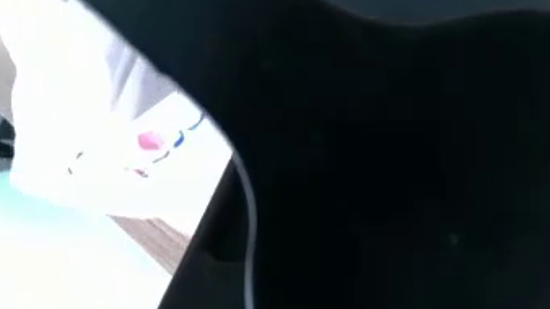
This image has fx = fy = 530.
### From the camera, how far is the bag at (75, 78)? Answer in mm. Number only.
359

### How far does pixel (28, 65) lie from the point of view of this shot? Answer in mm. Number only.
341

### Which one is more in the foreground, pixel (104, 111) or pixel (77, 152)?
pixel (77, 152)

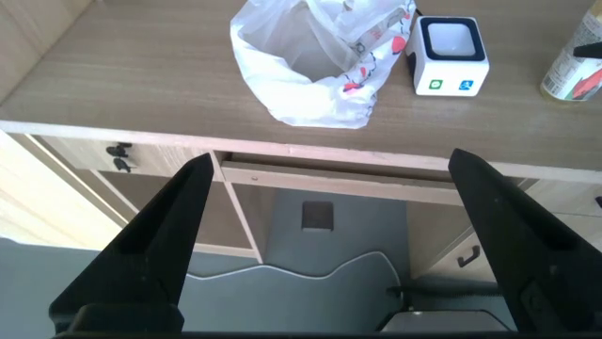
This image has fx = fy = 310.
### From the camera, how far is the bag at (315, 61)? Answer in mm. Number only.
514

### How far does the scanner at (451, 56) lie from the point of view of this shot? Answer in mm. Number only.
442

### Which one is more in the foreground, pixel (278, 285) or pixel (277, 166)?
pixel (277, 166)

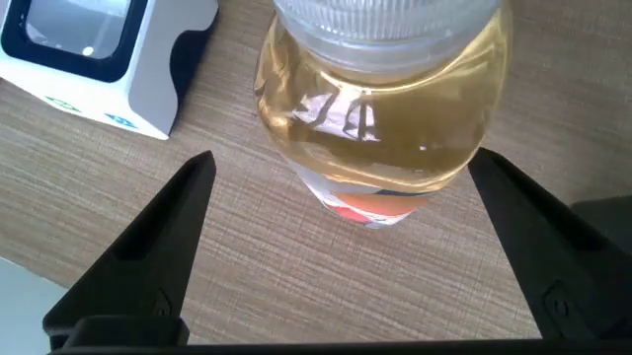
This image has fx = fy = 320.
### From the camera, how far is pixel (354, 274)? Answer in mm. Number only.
203

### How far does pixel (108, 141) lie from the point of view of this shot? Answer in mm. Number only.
236

